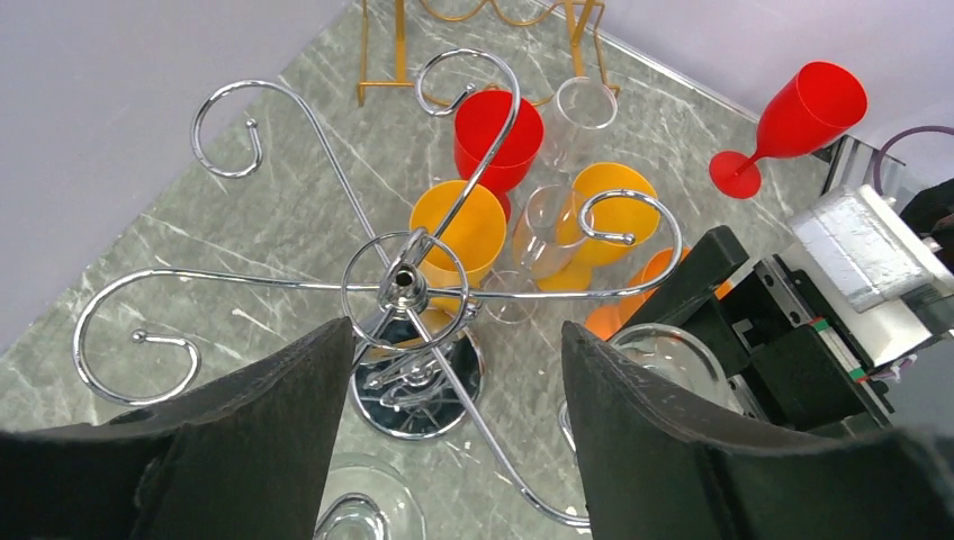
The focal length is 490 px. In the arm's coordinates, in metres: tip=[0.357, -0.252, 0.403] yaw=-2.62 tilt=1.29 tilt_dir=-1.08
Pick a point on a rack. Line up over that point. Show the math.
Rack: at (402, 291)
Spot straight below the gripper: (434, 433)
Gap right in the image ≈ -0.021 m
Gap up in the image ≈ 0.030 m
Image right, in the arm's axes = (cos(yaw), sin(yaw)) = (cos(-2.62), sin(-2.62)) = (-0.867, -0.498)
Image up, in the arm's axes = (-sin(yaw), cos(yaw)) = (0.498, -0.867)
Move = gap right × image right + gap up × image up = -0.021 × (-0.867, -0.498) + 0.030 × (0.498, -0.867) = (0.033, -0.016) m
Target = tip + move = (0.357, -0.252) + (0.033, -0.016) = (0.390, -0.268) m
Length of the move = √(0.033² + (-0.016)²) = 0.037 m
Lined up before the move (within 0.02 m)? 0.037 ≥ 0.02, so no
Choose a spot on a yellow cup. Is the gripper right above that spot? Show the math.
Yellow cup: at (475, 235)
Spot straight below the gripper: (434, 433)
Gap right in the image ≈ 0.031 m
Gap up in the image ≈ 0.172 m
Image right, in the arm's axes = (cos(yaw), sin(yaw)) = (cos(-2.62), sin(-2.62)) = (-0.867, -0.498)
Image up, in the arm's axes = (-sin(yaw), cos(yaw)) = (0.498, -0.867)
Move = gap right × image right + gap up × image up = 0.031 × (-0.867, -0.498) + 0.172 × (0.498, -0.867) = (0.059, -0.165) m
Target = tip + move = (0.357, -0.252) + (0.059, -0.165) = (0.416, -0.417) m
Length of the move = √(0.059² + (-0.165)²) = 0.175 m
Lined up (within 0.02 m)? 0.175 ≥ 0.02, so no
